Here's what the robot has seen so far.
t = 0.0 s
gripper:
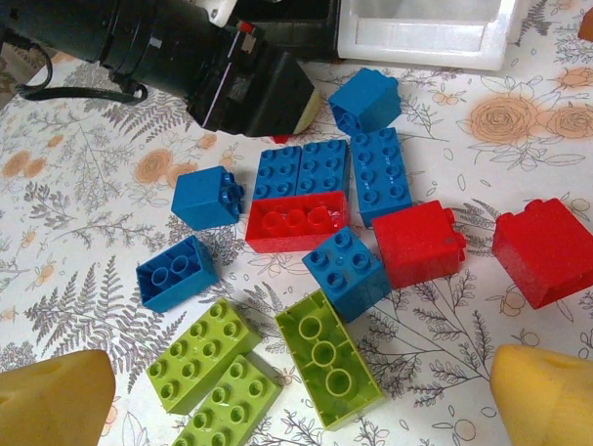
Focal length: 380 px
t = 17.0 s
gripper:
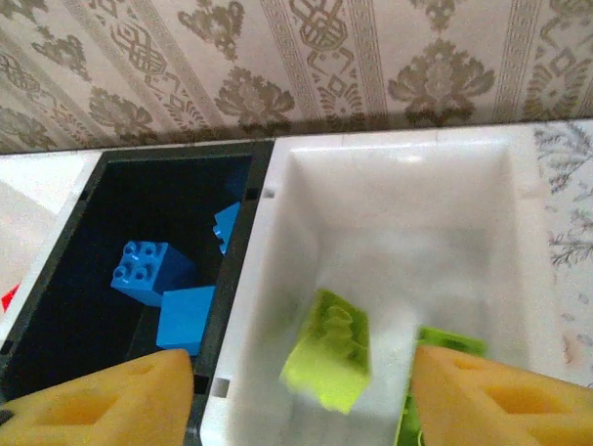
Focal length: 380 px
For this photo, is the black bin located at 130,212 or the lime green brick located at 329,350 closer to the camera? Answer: The lime green brick.
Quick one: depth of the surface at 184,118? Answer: ~34.4 cm.
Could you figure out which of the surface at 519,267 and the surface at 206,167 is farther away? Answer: The surface at 206,167.
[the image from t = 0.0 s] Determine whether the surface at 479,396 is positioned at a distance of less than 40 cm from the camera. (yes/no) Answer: Yes.
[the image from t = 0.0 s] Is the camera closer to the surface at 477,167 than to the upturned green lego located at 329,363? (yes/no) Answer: No.
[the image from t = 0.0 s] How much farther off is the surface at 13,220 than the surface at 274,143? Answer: ~7.2 cm.
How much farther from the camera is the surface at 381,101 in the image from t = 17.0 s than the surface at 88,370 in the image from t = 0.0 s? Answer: 19.8 cm.
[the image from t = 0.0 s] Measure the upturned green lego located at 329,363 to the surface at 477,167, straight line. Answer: ~15.4 cm.
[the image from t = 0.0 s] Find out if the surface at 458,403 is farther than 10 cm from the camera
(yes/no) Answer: Yes.
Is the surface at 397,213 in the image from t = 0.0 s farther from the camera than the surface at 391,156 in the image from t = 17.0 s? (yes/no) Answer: Yes.
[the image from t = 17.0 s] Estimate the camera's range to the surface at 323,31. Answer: ~24.2 cm.
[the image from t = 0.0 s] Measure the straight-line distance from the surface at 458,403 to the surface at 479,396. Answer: ~1.1 cm.
